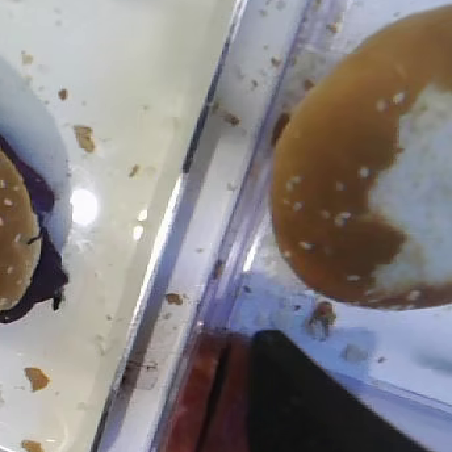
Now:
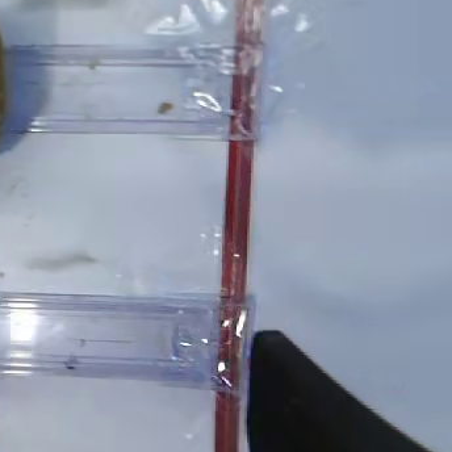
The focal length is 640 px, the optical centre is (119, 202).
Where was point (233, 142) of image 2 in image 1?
out of view
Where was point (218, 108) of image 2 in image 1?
out of view
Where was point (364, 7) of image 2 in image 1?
out of view
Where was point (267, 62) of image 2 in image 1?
out of view
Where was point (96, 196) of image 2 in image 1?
out of view
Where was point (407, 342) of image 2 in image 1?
out of view
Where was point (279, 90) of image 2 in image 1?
out of view
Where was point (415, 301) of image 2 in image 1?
out of view
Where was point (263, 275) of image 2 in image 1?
out of view
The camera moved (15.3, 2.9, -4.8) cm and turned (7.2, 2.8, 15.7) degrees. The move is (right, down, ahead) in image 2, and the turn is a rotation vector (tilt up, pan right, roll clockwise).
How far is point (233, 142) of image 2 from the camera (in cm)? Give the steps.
In image 1: out of view, so can't triangulate
Depth ≈ 26.4 cm
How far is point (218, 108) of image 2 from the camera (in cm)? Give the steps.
In image 1: out of view, so can't triangulate
Depth ≈ 26.2 cm
